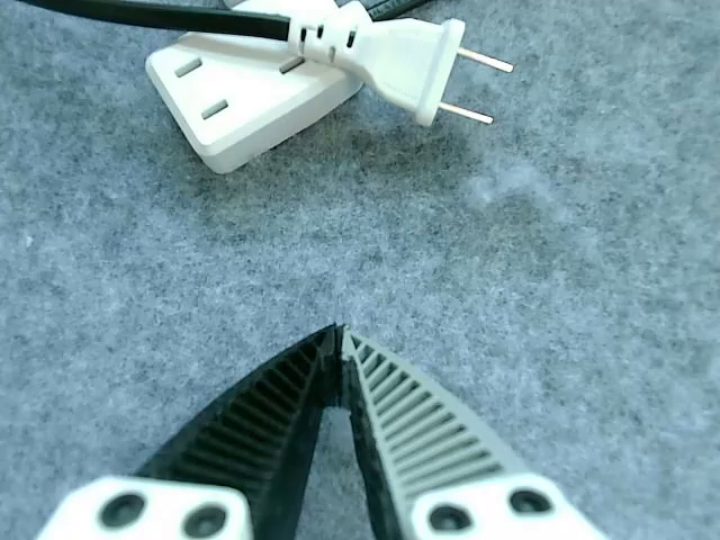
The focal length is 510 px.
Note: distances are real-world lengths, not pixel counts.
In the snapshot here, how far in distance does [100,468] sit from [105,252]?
55 mm

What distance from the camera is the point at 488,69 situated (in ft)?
0.441

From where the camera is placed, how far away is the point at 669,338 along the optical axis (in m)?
0.128

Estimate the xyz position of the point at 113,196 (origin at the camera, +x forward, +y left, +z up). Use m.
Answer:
(0.135, 0.065, 0.020)

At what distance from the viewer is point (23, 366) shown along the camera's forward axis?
0.131m

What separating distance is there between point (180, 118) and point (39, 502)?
10.2 cm

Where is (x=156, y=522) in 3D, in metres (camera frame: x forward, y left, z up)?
(0.067, 0.027, -0.033)

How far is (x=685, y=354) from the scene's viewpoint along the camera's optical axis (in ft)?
0.419

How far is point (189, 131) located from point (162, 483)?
0.082 m

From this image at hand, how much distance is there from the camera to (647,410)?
12.7 centimetres

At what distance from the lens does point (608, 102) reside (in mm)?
133

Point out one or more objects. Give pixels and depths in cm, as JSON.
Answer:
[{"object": "plug", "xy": [388, 56], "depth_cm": 11.9}]

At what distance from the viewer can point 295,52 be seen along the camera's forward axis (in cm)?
12.1

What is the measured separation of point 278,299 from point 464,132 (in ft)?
0.215

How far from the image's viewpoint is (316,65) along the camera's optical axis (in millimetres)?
124
